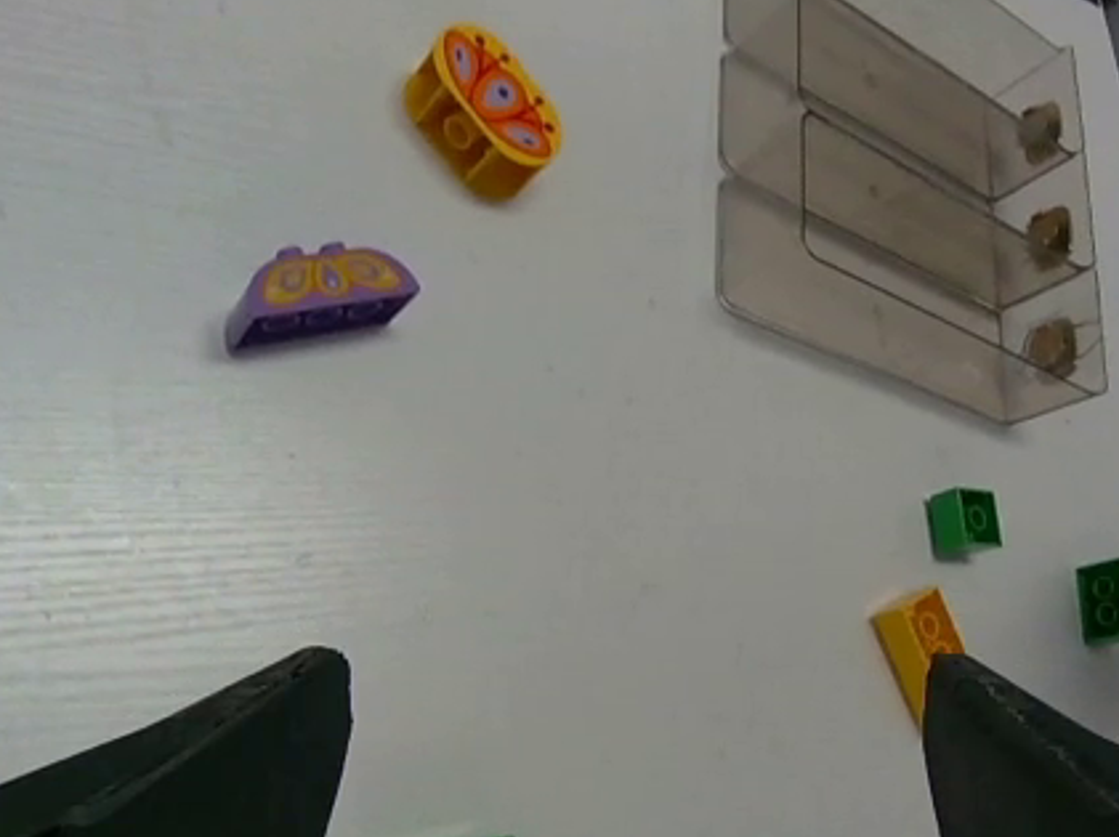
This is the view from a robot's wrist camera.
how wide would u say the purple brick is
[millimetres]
29 mm
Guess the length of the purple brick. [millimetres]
62 mm
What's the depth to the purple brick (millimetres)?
352 mm
